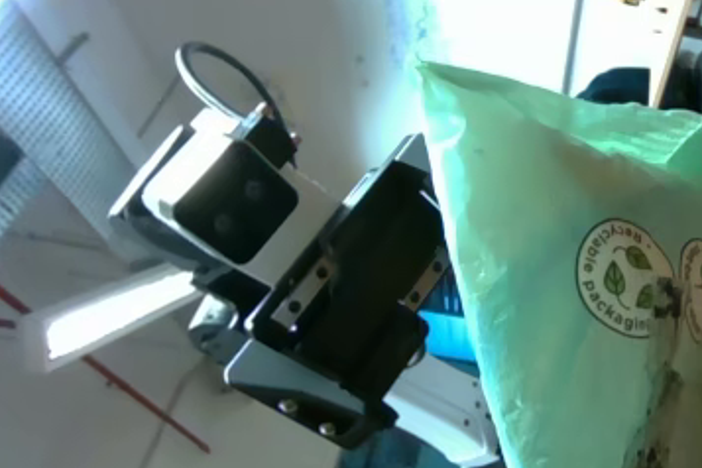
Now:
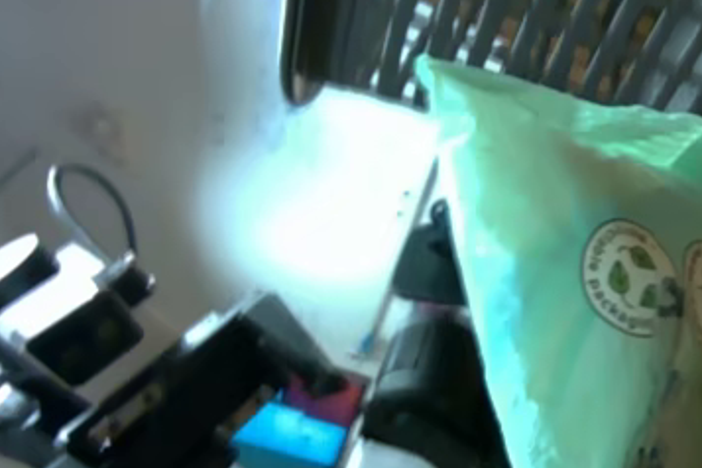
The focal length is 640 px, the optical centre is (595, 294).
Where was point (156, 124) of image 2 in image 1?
[310, 80]
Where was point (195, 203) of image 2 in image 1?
[359, 148]
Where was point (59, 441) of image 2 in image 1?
[246, 328]
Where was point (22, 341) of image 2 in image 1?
[169, 210]
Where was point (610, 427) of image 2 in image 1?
moved
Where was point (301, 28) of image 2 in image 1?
out of view
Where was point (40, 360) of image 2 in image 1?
[196, 236]
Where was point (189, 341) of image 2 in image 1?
[348, 203]
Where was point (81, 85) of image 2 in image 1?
[243, 58]
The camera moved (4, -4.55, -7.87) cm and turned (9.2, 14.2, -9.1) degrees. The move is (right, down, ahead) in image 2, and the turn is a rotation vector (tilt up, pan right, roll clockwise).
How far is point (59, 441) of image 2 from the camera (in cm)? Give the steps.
In image 1: (246, 328)
Lens distortion: too large to triangulate
Depth by eye ≈ 31.3 cm
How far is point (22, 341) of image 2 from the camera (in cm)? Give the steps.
In image 1: (169, 210)
Lens distortion: too large to triangulate
Depth by eye ≈ 28.4 cm
